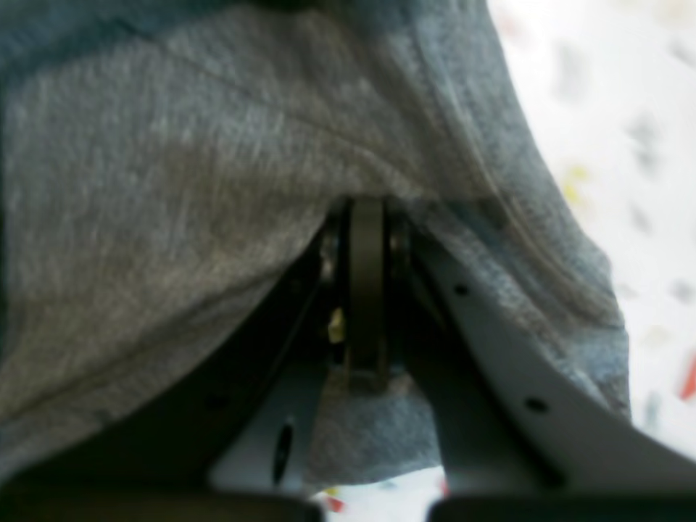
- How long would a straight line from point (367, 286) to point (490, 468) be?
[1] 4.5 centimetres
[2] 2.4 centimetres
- 1
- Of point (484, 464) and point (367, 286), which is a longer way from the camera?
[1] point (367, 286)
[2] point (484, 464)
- 1
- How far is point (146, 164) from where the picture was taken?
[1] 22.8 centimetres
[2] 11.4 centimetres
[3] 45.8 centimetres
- 2
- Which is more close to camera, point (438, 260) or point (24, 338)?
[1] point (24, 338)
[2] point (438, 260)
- 2
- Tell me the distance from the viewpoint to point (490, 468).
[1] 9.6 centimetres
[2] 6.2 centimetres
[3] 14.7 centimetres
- 2
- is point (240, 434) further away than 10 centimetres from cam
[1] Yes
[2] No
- 2
